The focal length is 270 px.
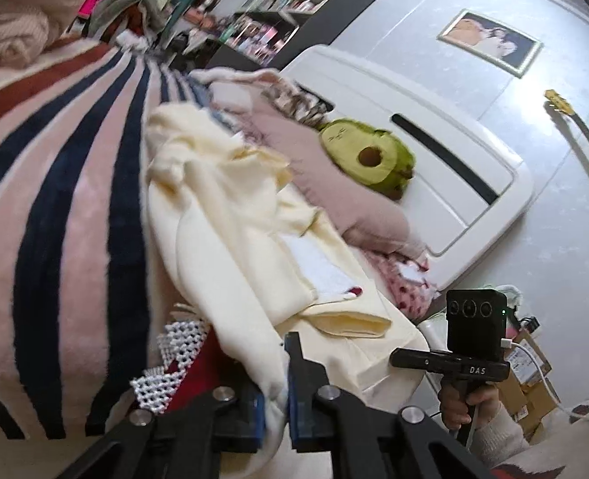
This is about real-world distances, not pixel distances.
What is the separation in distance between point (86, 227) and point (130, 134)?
0.775ft

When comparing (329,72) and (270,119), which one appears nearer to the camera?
(270,119)

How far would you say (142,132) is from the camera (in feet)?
1.166

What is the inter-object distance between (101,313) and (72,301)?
21 millimetres

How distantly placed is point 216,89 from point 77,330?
3.722ft

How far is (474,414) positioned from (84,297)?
41.6 centimetres

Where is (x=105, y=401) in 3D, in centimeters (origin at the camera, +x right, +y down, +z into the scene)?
(-10.8, 9.1, 10.8)

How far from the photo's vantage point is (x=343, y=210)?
546 millimetres

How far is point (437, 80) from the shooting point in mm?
1040

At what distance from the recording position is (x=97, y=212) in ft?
0.594

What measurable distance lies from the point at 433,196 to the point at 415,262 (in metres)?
0.255

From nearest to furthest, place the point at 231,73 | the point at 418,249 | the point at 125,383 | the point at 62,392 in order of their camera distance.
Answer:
1. the point at 62,392
2. the point at 125,383
3. the point at 418,249
4. the point at 231,73

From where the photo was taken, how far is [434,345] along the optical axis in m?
0.547

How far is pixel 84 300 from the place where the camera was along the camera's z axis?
0.126 m

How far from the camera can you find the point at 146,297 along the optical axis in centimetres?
16.8

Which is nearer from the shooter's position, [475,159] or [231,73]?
[475,159]

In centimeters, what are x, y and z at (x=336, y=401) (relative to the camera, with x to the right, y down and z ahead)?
(1.4, 4.9, 7.2)

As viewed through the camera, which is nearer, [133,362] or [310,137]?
[133,362]

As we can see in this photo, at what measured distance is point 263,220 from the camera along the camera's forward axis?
0.941ft

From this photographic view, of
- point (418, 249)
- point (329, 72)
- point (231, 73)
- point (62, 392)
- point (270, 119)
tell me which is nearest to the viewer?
point (62, 392)

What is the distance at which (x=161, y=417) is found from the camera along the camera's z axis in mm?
63

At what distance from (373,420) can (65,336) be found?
0.508 feet

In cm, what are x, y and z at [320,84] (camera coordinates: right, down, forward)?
(15.0, -84.0, 129.7)
